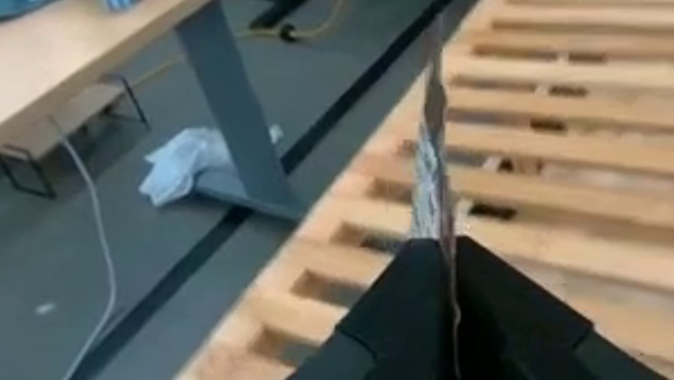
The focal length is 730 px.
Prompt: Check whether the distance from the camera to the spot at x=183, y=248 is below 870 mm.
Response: nope

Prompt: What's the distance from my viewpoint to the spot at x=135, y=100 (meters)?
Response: Around 3.012 m.

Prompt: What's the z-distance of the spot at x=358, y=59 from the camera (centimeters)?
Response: 273.0 cm, roughly.

